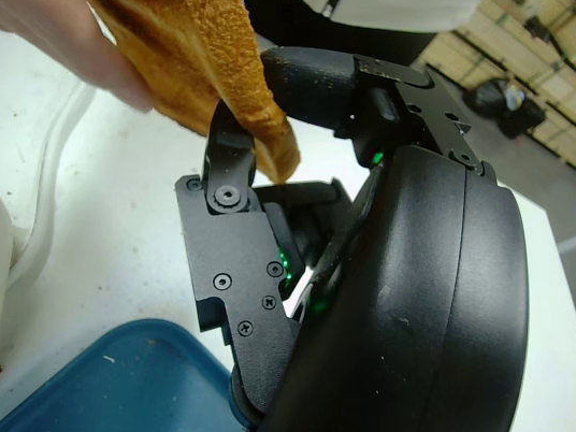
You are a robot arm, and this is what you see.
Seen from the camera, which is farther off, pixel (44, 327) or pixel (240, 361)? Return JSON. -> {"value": "pixel (44, 327)"}
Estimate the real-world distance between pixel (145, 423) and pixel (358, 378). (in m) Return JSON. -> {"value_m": 0.176}
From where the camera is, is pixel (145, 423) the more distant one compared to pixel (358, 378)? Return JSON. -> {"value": true}
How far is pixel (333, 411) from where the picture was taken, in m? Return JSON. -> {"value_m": 0.051}
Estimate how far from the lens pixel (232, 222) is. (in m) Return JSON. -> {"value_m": 0.076}
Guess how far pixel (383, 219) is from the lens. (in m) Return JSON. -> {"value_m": 0.065}
